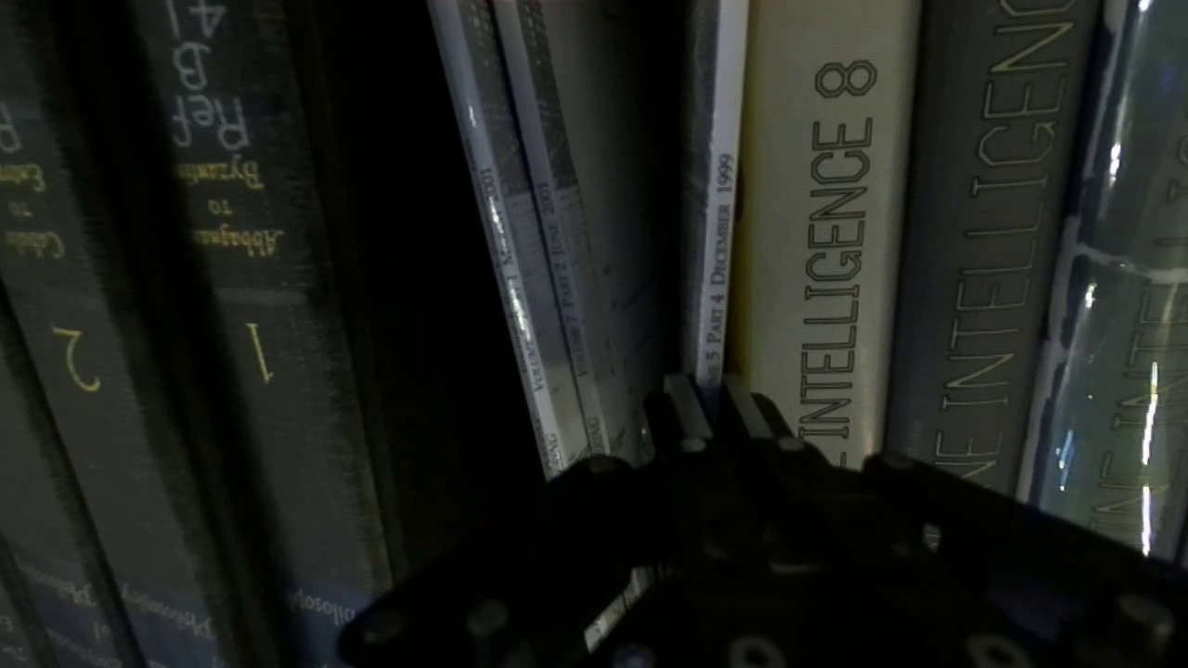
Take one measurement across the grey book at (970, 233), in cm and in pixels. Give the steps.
True span ≈ 3.8 cm
Edge pixels: (903, 223), (1054, 247)
Apparent span = √((1054 - 903)² + (247 - 223)²) = 153 px
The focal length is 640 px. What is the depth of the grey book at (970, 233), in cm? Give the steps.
Distance from the camera = focal length × true span / apparent span = 640 × 3.8 / 153 = 15.9 cm
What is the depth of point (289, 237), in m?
0.138
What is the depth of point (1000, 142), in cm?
15.6
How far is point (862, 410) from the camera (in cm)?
18.7
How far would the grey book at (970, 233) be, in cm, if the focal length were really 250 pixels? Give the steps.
Distance from the camera = focal length × true span / apparent span = 250 × 3.8 / 153 = 6.2 cm
